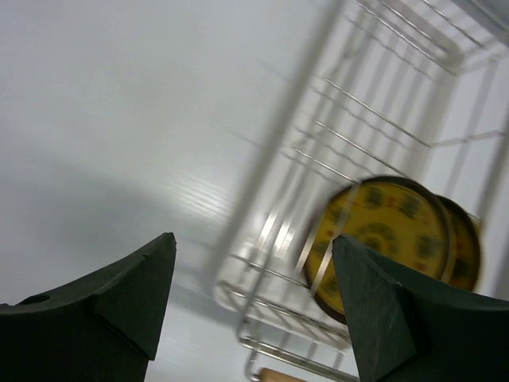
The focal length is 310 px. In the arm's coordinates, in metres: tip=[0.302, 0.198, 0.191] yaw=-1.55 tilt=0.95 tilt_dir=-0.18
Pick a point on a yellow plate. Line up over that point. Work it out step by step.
Yellow plate: pixel (396, 216)
Spot straight below the gripper: (206, 226)
Gap right in the picture: about 0.174 m
Gap up in the picture: about 0.009 m
Picture right, in the arm's axes = (cos(yaw), sin(yaw)) = (cos(-1.55), sin(-1.55)) = (0.021, -1.000)
Picture up, in the arm's axes = (-sin(yaw), cos(yaw)) = (1.000, 0.021)
Move = gap right * picture right + gap up * picture up = 0.174 * (0.021, -1.000) + 0.009 * (1.000, 0.021) = (0.013, -0.174) m
Goal = tip + move = (0.302, 0.198) + (0.013, -0.174) = (0.315, 0.024) m
Distance to move = sqrt(0.013^2 + (-0.174)^2) = 0.174 m
Lined up before the move (within 0.02 m)? 0.174 >= 0.02, so no
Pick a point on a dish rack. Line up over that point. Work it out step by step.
Dish rack: pixel (402, 101)
Spot straight below the gripper: (206, 226)
Gap right in the picture: about 0.262 m
Gap up in the picture: about 0.166 m
Picture right, in the arm's axes = (cos(yaw), sin(yaw)) = (cos(-1.55), sin(-1.55)) = (0.021, -1.000)
Picture up, in the arm's axes = (-sin(yaw), cos(yaw)) = (1.000, 0.021)
Move = gap right * picture right + gap up * picture up = 0.262 * (0.021, -1.000) + 0.166 * (1.000, 0.021) = (0.172, -0.259) m
Goal = tip + move = (0.302, 0.198) + (0.172, -0.259) = (0.474, -0.061) m
Distance to move = sqrt(0.172^2 + (-0.259)^2) = 0.311 m
Lined up before the move (within 0.02 m)? 0.311 >= 0.02, so no
